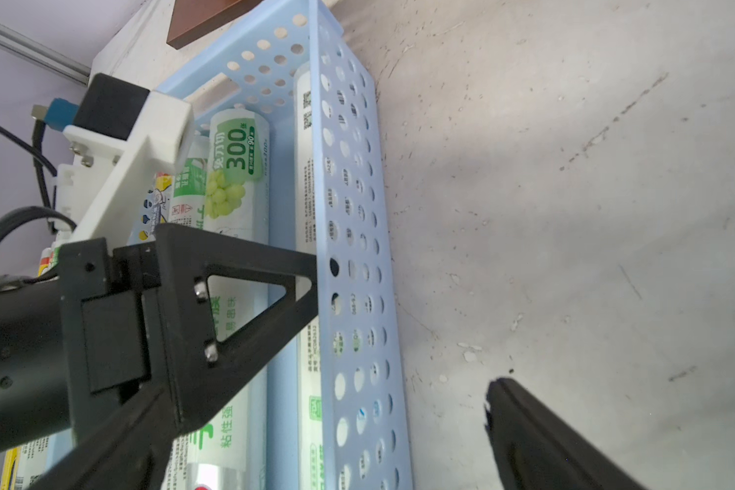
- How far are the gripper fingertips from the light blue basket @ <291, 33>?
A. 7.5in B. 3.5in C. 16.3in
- A
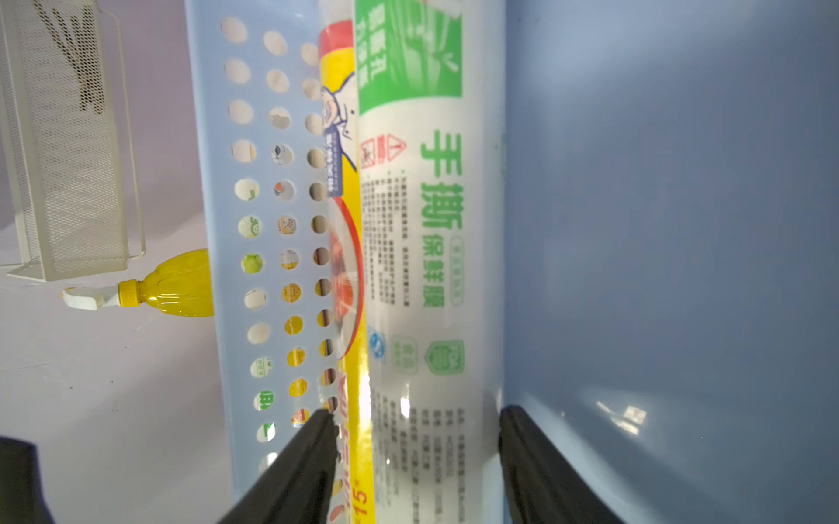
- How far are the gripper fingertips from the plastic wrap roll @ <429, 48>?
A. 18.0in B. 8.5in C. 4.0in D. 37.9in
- C
